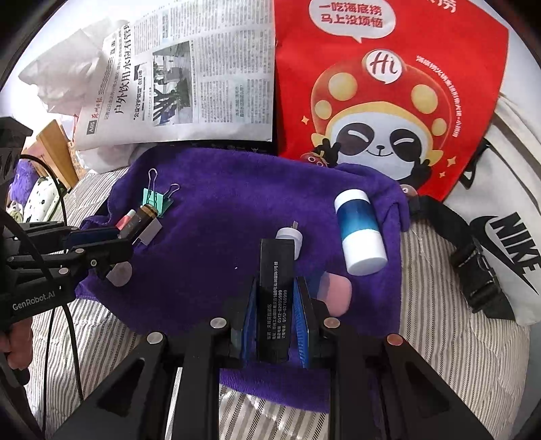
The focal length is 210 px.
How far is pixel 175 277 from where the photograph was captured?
0.18 metres

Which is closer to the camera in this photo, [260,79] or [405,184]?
[260,79]

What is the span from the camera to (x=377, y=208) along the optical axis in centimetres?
19.4

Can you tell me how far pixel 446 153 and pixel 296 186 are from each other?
0.18 metres

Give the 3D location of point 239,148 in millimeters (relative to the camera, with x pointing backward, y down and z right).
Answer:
(-239, -99, -43)

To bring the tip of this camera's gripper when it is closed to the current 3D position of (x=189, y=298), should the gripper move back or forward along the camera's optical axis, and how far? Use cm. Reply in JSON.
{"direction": "forward", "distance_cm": 3.7}

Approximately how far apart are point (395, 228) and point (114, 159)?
0.42m

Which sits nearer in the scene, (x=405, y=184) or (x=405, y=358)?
(x=405, y=358)

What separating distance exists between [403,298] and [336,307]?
0.262ft

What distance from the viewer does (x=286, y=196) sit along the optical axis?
22.9cm

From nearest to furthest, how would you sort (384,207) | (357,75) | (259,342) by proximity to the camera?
(259,342) < (357,75) < (384,207)

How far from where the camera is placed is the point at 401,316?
0.506ft

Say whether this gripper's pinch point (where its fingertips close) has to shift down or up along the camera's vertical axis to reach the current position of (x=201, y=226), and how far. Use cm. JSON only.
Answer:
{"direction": "up", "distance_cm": 4.0}

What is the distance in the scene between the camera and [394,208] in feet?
0.58

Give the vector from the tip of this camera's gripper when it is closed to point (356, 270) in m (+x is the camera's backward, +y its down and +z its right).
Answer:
(-0.033, -0.003, 0.067)

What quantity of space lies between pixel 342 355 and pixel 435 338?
0.16 metres

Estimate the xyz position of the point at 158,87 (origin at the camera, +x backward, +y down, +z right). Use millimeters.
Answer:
(-182, -175, -143)

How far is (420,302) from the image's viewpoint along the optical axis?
160mm

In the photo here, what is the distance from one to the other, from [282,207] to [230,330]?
0.16 m

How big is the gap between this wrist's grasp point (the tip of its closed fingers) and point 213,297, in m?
0.07

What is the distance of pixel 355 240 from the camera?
0.16 m

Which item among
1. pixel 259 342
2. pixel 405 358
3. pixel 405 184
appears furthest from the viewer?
pixel 405 184

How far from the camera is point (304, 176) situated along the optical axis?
0.714ft

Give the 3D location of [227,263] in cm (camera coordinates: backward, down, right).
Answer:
(-18.7, 3.0, -4.4)

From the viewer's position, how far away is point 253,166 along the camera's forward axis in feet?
0.75

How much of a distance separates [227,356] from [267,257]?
6.6cm
